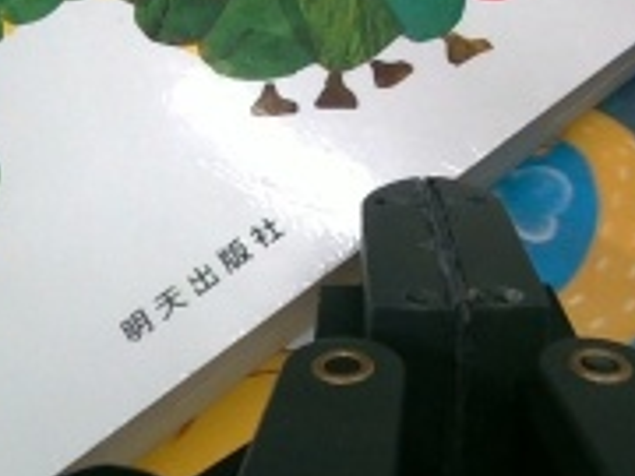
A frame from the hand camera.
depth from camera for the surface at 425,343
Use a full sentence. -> The range from the camera to the surface at 425,343 is 7.2 cm.
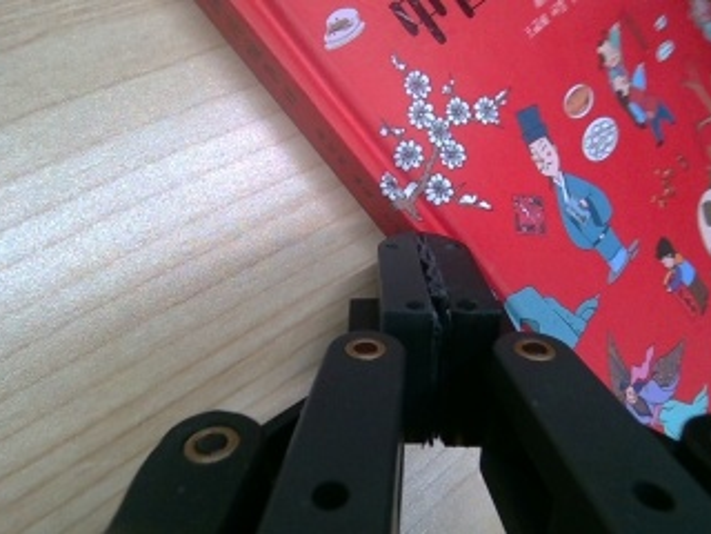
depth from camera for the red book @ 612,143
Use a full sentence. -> The range from the camera to the red book @ 612,143 is 12.5 cm.
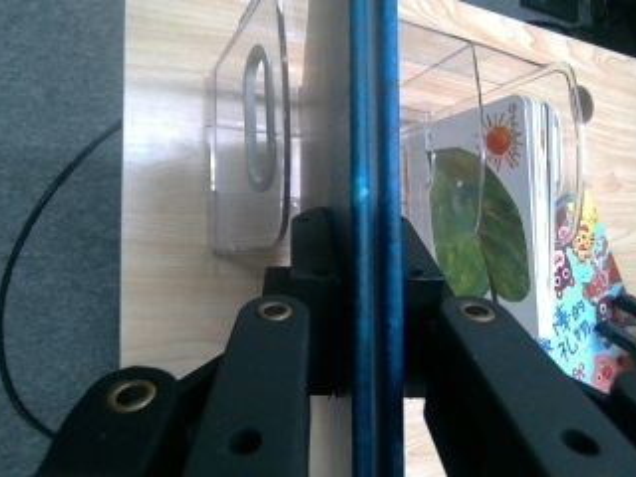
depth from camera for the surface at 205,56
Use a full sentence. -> The range from the camera to the surface at 205,56 is 34.6 cm.
